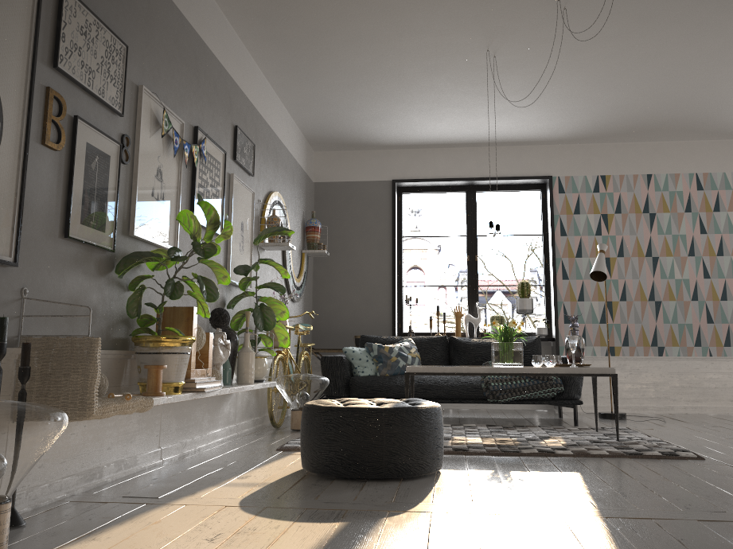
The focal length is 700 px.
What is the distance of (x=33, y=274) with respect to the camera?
106 inches

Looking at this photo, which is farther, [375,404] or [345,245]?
[345,245]

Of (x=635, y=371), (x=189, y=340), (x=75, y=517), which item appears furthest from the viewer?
(x=635, y=371)

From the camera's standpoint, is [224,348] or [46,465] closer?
[46,465]

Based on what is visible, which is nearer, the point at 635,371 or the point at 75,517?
the point at 75,517

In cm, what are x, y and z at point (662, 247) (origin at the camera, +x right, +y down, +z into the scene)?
(327, -30, 778)

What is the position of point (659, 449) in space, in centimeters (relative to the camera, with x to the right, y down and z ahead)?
(176, 105, 429)

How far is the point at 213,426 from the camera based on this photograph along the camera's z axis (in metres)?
4.78

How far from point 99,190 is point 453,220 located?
36.7m

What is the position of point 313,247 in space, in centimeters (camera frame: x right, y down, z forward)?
(-57, -30, 768)

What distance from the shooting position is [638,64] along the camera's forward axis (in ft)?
19.0

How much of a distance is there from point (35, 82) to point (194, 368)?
1.64 metres

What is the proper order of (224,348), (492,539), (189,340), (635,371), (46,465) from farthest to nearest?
(635,371), (224,348), (189,340), (46,465), (492,539)

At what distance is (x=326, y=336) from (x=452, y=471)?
4.56 metres

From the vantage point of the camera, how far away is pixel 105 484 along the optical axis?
10.6 feet

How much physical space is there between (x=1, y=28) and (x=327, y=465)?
2.28m

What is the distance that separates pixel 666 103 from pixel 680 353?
2.70 m

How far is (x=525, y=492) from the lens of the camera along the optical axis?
3083 millimetres

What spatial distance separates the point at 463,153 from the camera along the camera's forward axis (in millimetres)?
8161

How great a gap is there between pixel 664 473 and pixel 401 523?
179 cm

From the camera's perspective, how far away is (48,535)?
91.2 inches

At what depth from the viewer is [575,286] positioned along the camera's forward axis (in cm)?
784

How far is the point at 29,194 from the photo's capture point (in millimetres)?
2668
